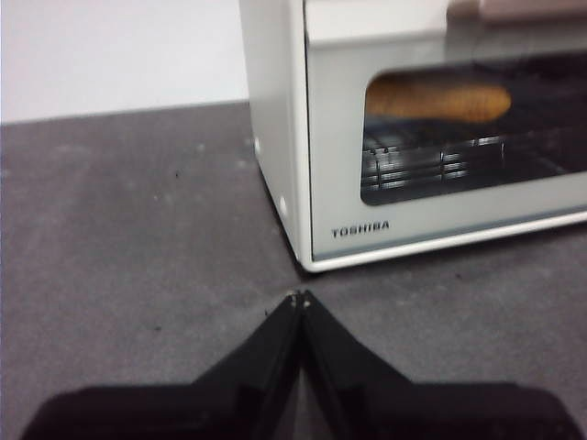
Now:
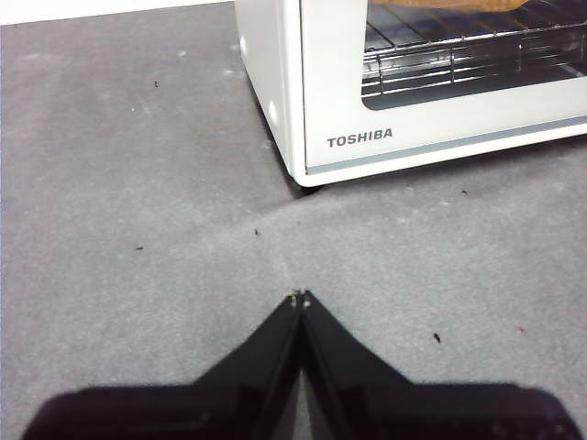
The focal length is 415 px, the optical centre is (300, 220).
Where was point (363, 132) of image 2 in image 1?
[363, 224]
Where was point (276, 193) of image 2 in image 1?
[284, 277]
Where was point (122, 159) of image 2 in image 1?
[144, 243]
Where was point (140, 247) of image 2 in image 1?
[159, 328]
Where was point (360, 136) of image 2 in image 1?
[361, 227]
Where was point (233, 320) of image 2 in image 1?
hidden
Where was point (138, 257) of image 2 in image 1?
[157, 337]
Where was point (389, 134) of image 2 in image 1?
[386, 225]
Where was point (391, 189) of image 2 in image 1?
[390, 273]
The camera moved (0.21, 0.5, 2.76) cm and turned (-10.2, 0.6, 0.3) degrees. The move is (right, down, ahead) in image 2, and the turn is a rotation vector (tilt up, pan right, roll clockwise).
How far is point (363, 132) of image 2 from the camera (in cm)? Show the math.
Match in image 1: (363, 224)
Lens distortion: small
Corrected for the turn = (363, 224) rotated by (10.2, -0.6, -0.3) degrees = (359, 149)
Parallax in y = 149 - 132 = 17 px
Pixels from centre = 149 - 220 = -71 px
Depth = (focal length × move down - pixels from centre × move ahead) / parallax = (415 × 0.5 - (-71) × 2.76) / 17 = (207.5 - (-195.96)) / 17 = 403.46 / 17 = 23.7 cm
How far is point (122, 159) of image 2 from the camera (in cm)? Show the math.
Match in image 1: (144, 243)
Lens distortion: small
Corrected for the turn = (144, 243) rotated by (10.2, -0.6, -0.3) degrees = (138, 170)
Parallax in x = 138 - 122 = 16 px
Pixels from centre = 138 - 300 = -162 px
Depth = (focal length × move right - pixels from centre × move ahead) / parallax = (415 × 0.21 - (-162) × 2.76) / 16 = (87.15 - (-447.12)) / 16 = 534.27 / 16 = 33.4 cm
